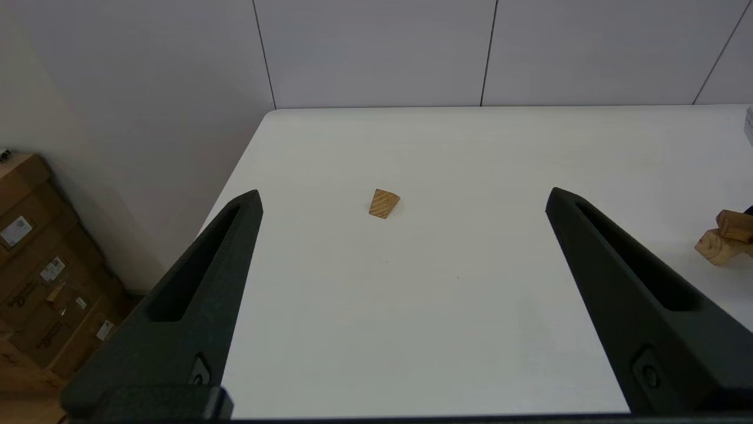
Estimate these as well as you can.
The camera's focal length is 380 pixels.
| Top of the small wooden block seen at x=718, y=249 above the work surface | 33 millimeters. |
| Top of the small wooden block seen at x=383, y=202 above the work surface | 17 millimeters. |
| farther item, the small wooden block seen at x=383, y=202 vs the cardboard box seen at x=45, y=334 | The cardboard box. |
